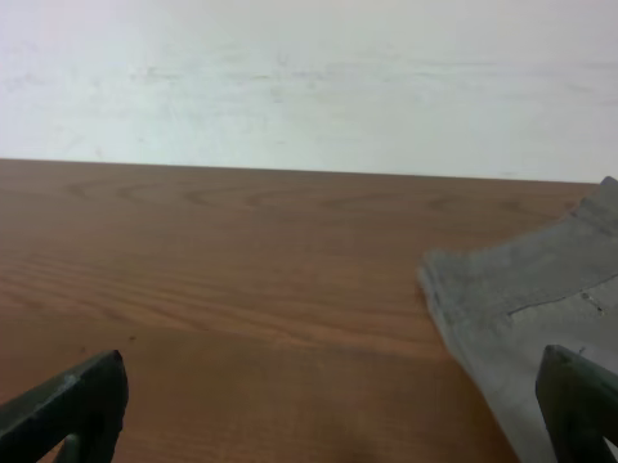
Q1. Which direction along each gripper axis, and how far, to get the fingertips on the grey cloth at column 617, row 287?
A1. right by 24.0 centimetres, then down by 11.7 centimetres, then forward by 22.5 centimetres

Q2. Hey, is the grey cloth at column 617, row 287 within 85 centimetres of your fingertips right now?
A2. yes

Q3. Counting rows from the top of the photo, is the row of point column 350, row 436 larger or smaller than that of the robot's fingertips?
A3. larger

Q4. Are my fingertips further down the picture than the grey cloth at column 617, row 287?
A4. yes

